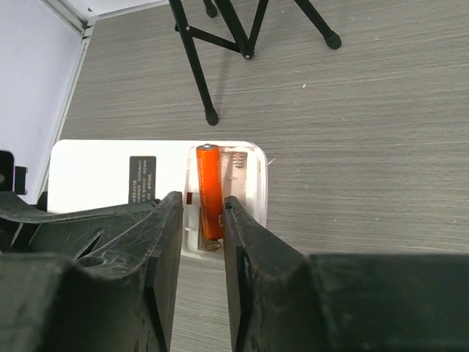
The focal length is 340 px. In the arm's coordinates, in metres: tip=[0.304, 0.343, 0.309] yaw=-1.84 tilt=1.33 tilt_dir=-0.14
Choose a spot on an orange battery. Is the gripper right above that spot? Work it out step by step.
Orange battery: at (207, 150)
Where the gripper would land: (318, 271)
Offset right in the image ~ 0.009 m (measured in the arm's xy plane; from this camera angle, the point appears left of the landing spot)
Offset up in the image ~ 0.019 m
Image right, in the arm's axes = (cos(yaw), sin(yaw)) = (cos(-1.84), sin(-1.84)) = (-0.266, -0.964)
Image up, in the arm's axes = (-sin(yaw), cos(yaw)) = (0.964, -0.266)
Move = offset right * image right + offset up * image up = 0.009 * (-0.266, -0.964) + 0.019 * (0.964, -0.266) = (0.016, -0.014) m
Goal = tip + move = (0.304, 0.343) + (0.016, -0.014) = (0.320, 0.329) m
Length of the move = sqrt(0.016**2 + (-0.014)**2) = 0.021 m
Lined up (within 0.02 m)? 0.021 >= 0.02, so no
